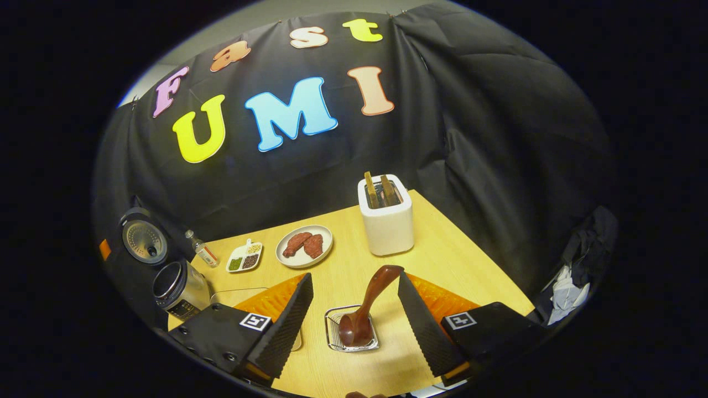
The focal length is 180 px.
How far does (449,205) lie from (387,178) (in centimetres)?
54.5

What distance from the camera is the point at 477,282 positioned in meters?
0.29

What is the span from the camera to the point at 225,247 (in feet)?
2.22

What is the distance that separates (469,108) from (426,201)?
58.0 centimetres

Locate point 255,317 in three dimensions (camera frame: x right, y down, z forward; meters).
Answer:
(-0.050, 0.067, 0.063)

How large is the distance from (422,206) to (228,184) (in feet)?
2.86

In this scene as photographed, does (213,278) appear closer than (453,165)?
Yes

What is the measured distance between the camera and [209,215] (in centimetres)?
71.8

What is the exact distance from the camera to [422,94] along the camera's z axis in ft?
2.37

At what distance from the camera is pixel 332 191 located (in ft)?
2.77

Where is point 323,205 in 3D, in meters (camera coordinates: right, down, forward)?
(-0.145, 0.012, 0.860)

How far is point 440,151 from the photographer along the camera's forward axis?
846mm

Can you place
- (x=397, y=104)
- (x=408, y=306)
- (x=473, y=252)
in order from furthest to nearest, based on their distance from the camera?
1. (x=397, y=104)
2. (x=473, y=252)
3. (x=408, y=306)

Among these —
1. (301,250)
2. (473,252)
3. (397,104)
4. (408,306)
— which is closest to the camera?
(408,306)

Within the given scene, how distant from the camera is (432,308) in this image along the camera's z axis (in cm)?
8.0

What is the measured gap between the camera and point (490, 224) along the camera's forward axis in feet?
2.10

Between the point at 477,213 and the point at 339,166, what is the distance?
718 millimetres

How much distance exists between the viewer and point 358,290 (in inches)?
14.78

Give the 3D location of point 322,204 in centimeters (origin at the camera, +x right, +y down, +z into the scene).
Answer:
(-14.7, 0.6, 85.6)

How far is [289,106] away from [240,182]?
453 millimetres

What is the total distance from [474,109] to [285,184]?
0.99 metres
